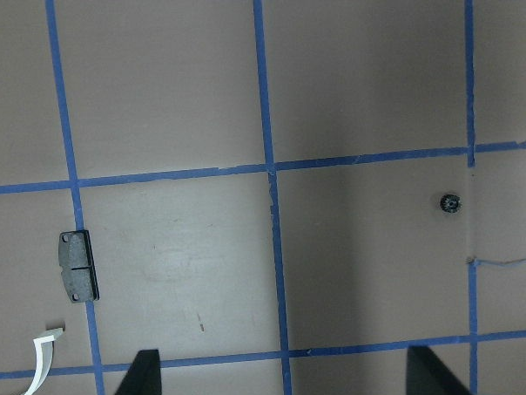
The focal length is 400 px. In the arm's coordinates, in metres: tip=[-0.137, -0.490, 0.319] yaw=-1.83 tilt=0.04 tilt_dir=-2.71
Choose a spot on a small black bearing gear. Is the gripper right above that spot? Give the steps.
Small black bearing gear: at (451, 204)
Where the gripper would land: (252, 221)
Offset right in the image: about 0.239 m
Offset up in the image: about 0.018 m
Image right, in the arm's axes = (cos(yaw), sin(yaw)) = (cos(-1.83), sin(-1.83)) = (-0.256, -0.967)
Image up, in the arm's axes = (-sin(yaw), cos(yaw)) = (0.967, -0.256)
Move = offset right * image right + offset up * image up = 0.239 * (-0.256, -0.967) + 0.018 * (0.967, -0.256) = (-0.044, -0.236) m
Goal = tip + move = (-0.137, -0.490) + (-0.044, -0.236) = (-0.181, -0.726) m
Distance to move = sqrt((-0.044)^2 + (-0.236)^2) = 0.240 m
Lined up (within 0.02 m)? 0.240 >= 0.02, so no
